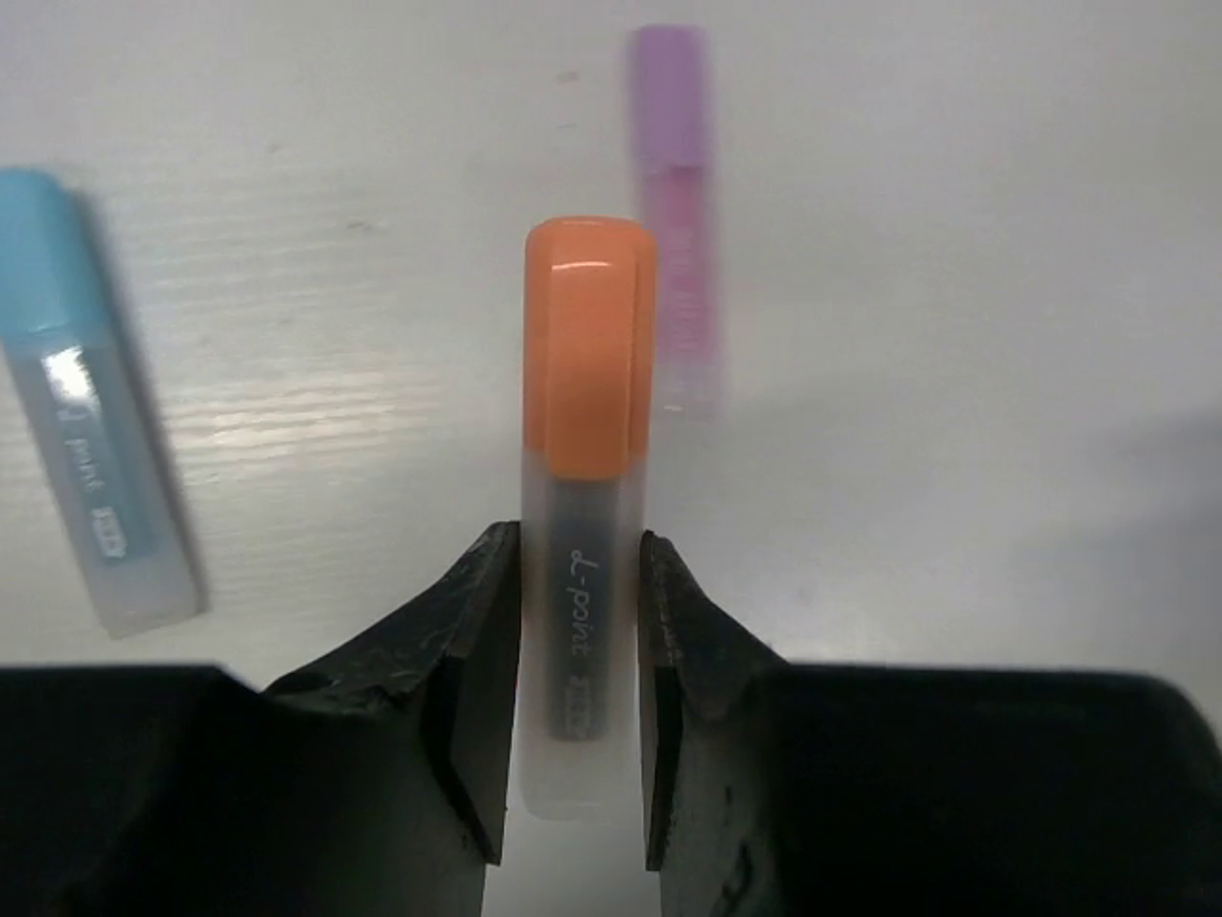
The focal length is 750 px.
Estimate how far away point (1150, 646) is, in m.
0.273
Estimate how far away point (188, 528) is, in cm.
19.7
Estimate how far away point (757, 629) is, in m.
0.237
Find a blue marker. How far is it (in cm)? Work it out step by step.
Location: (58, 325)
Endpoints: (8, 168), (148, 627)
Apparent span = √((148 - 8)² + (627 - 168)²) = 480 px
Actual span ≈ 11.5 cm
Distance from the camera = focal length × actual span / apparent span = 750 × 11.5 / 480 = 18.0 cm
